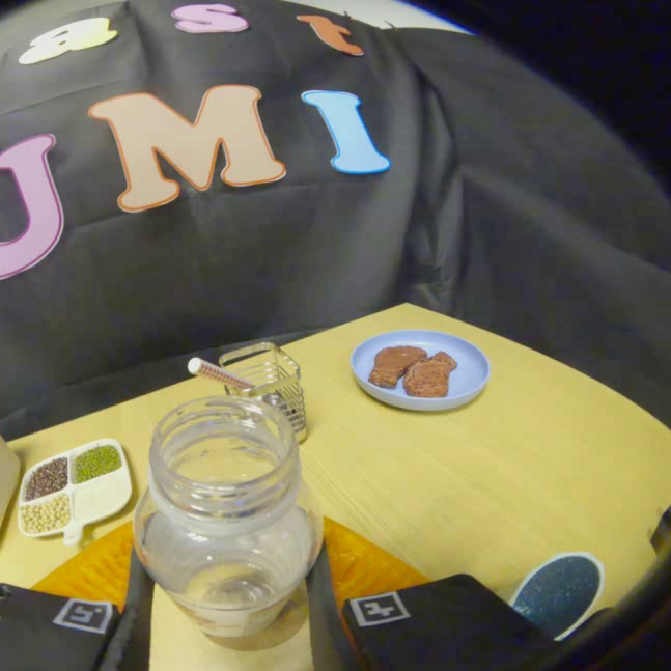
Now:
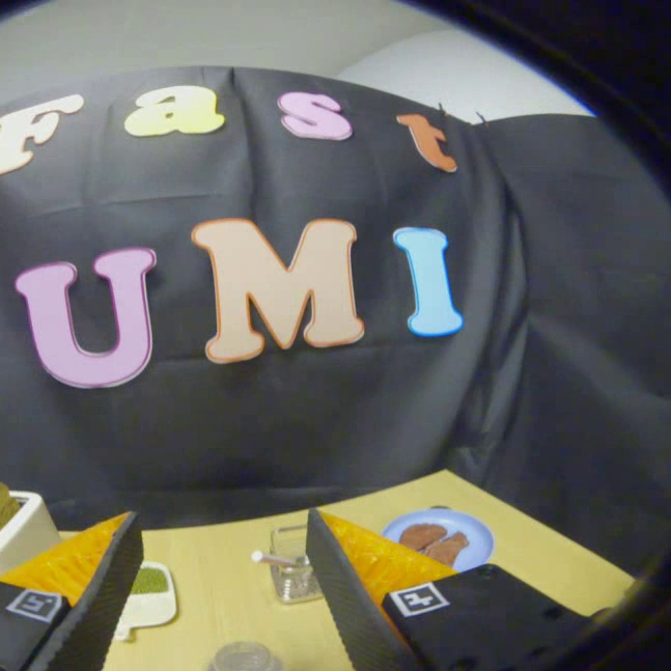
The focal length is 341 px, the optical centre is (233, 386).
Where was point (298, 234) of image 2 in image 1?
[199, 98]
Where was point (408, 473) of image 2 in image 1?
[365, 307]
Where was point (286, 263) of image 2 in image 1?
[190, 120]
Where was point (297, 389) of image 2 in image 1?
[226, 232]
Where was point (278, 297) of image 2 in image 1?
[186, 147]
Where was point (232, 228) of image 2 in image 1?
[130, 100]
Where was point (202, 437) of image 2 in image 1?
[135, 298]
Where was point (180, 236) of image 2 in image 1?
[79, 118]
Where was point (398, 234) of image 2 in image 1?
[307, 95]
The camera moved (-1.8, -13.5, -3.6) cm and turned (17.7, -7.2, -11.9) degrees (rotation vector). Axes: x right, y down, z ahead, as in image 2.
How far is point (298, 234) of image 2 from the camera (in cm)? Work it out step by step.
Same point in image 1: (199, 98)
Lens distortion: too large to triangulate
Estimated depth ≈ 63.7 cm
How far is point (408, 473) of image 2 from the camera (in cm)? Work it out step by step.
Same point in image 1: (365, 307)
Lens distortion: too large to triangulate
Estimated depth ≈ 75.2 cm
